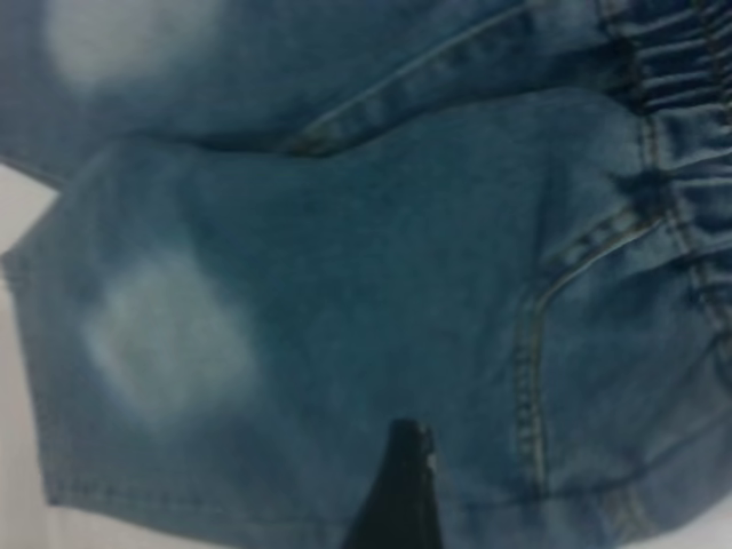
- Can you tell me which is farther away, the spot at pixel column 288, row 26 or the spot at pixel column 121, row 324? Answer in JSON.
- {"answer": "spot at pixel column 121, row 324"}
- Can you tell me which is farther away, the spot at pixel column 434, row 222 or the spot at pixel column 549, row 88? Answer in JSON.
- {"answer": "spot at pixel column 434, row 222"}
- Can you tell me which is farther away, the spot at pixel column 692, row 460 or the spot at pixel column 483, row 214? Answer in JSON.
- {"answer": "spot at pixel column 483, row 214"}
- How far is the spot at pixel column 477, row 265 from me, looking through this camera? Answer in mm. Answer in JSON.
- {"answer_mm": 258}
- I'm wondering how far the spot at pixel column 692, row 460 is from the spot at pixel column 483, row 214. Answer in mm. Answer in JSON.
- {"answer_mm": 103}
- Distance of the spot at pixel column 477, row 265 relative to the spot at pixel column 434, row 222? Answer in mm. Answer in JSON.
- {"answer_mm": 24}
